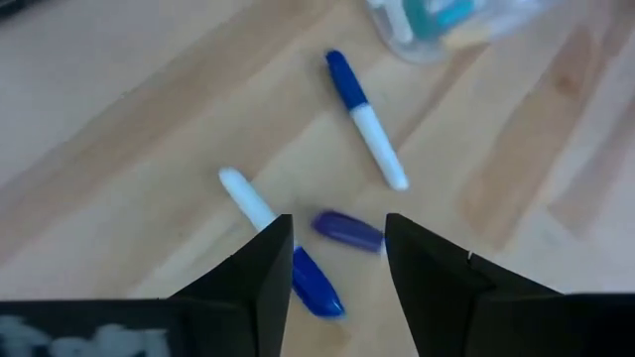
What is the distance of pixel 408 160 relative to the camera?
0.190 m

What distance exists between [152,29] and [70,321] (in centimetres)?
17.9

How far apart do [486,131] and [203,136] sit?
176 mm

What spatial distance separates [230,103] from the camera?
0.173 meters

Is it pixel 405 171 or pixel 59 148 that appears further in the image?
pixel 405 171

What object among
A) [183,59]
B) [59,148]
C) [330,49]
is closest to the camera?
[59,148]

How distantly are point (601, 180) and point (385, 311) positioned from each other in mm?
189

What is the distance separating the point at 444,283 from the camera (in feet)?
0.227

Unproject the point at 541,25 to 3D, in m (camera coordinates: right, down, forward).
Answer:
(0.180, -0.121, 0.255)

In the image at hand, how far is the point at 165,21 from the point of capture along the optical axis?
0.176m

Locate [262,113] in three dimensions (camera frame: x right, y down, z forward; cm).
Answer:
(-2.9, -3.4, 17.5)

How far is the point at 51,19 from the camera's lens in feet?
0.529

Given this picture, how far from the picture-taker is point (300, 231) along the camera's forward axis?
16.3 cm

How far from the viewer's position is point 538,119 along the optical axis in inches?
8.89

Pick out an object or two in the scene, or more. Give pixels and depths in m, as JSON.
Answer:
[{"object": "purple marker", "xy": [349, 230], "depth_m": 0.161}]

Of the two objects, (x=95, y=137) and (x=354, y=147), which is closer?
(x=95, y=137)

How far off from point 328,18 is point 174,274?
0.563 ft

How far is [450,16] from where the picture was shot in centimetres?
21.1
